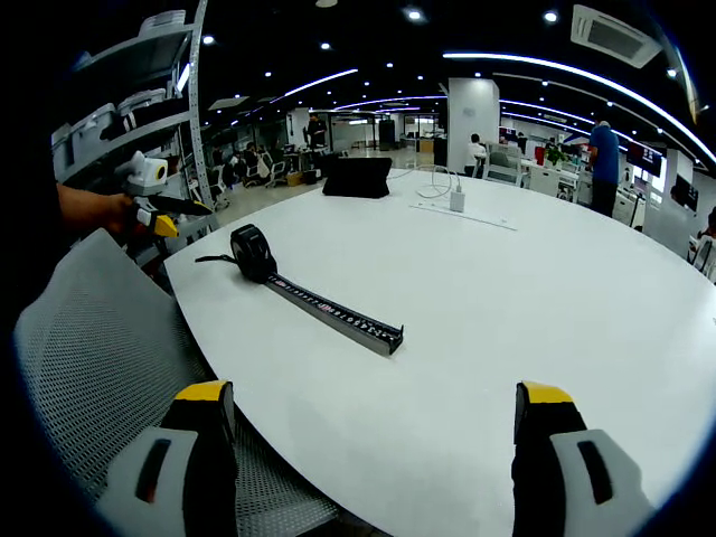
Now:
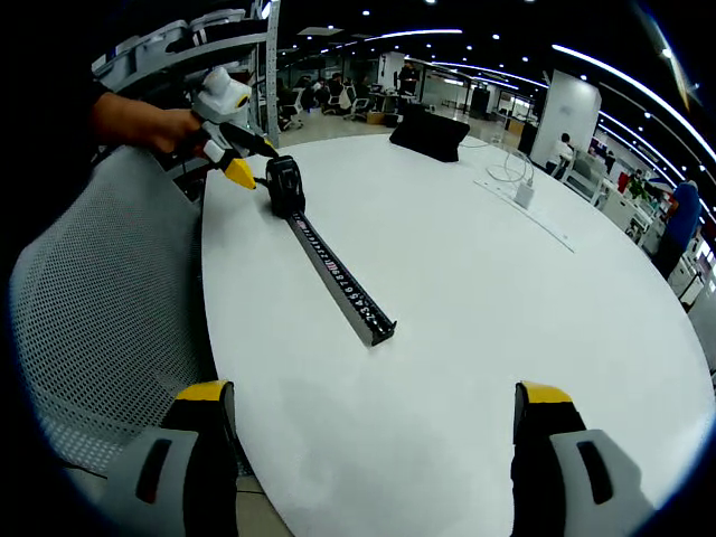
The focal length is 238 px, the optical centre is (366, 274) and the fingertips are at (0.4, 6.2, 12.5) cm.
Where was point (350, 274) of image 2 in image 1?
[345, 308]
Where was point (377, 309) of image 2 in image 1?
[381, 324]
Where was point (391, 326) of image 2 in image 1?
[399, 332]
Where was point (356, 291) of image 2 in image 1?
[356, 318]
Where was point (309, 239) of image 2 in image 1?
[293, 293]
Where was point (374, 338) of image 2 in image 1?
[390, 347]
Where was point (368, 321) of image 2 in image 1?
[379, 336]
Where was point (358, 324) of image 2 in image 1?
[369, 342]
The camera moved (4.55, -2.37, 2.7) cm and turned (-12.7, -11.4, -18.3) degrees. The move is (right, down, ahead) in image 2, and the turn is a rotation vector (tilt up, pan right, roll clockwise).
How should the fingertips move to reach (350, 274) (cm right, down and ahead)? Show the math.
Match in image 1: (345, 308)
Lens distortion: small
Without the rotation = (345, 308) rotated by (12.7, 11.4, 18.3) degrees = (391, 255)
Shift in x = 391 - 350 = 41 px
Pixels from centre = 391 - 366 = 25 px
Depth = (focal length * move right - pixels from centre * move ahead) / shift = (238 * 4.55 - 25 * 2.7) / 41 = (1082.9 - 67.5) / 41 = 1015.4 / 41 = 24.8 cm
Right of the camera = (x - centre x) * depth / focal length = (350 - 366) * 24.8 / 238 = -1.7 cm
Down from the camera = (y - centre y) * depth / focal length = (274 - 274) * 24.8 / 238 = 0.0 cm
From the fingertips = (right, down, depth) - fingertips = (-1.7, 0.0, 24.8) - (0.4, 6.2, 12.5) = (-2.1, -6.2, 12.3) cm
Would closing now pinch that exact spot? no
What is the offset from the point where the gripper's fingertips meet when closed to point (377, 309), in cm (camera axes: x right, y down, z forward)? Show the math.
Match in image 1: (381, 324)
Lens distortion: small
Without the rotation = (381, 324) rotated by (12.7, 11.4, 18.3) degrees = (420, 282)
Shift in x = 420 - 377 = 43 px
Pixels from centre = 420 - 366 = 54 px
Depth = (focal length * move right - pixels from centre * move ahead) / shift = (238 * 4.55 - 54 * 2.7) / 43 = (1082.9 - 145.8) / 43 = 937.1 / 43 = 21.8 cm
Right of the camera = (x - centre x) * depth / focal length = (377 - 366) * 21.8 / 238 = 1.0 cm
Down from the camera = (y - centre y) * depth / focal length = (309 - 274) * 21.8 / 238 = 3.2 cm
From the fingertips = (right, down, depth) - fingertips = (1.0, 3.2, 21.8) - (0.4, 6.2, 12.5) = (0.6, -3.0, 9.3) cm
Would closing now pinch that exact spot? no
